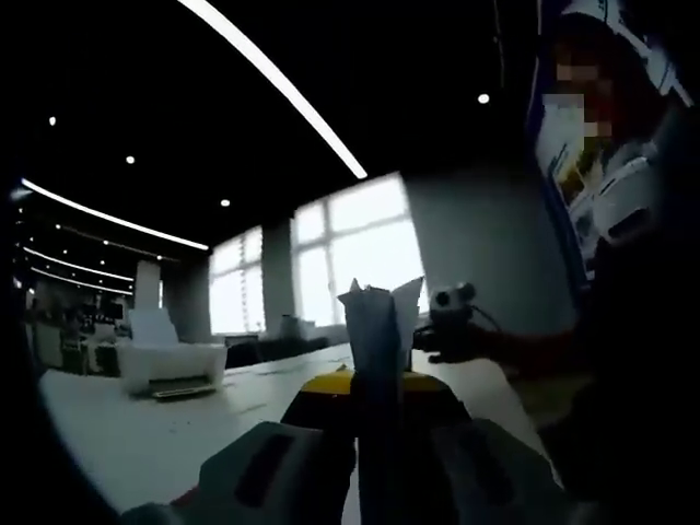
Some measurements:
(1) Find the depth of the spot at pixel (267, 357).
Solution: 2364 mm
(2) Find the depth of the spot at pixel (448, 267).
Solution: 2411 mm
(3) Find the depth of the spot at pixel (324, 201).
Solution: 3231 mm
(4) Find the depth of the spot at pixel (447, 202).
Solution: 2561 mm
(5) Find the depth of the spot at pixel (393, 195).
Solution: 2857 mm
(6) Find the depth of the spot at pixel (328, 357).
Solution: 1282 mm
